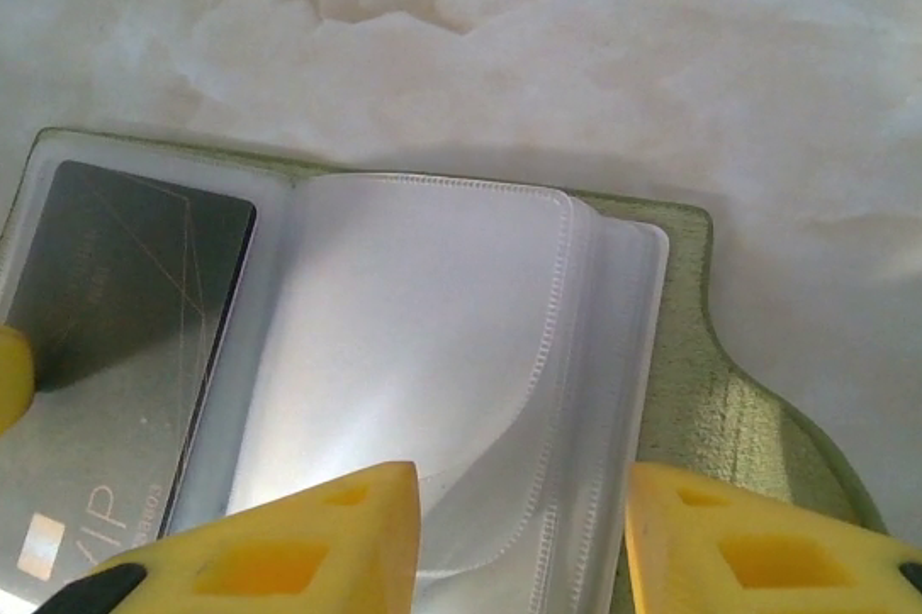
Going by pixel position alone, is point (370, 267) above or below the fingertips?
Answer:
Above
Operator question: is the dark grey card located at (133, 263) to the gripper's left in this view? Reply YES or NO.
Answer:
YES
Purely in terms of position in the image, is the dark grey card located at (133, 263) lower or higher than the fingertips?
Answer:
Higher
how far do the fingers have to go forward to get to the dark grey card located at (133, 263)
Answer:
Approximately 0.053m
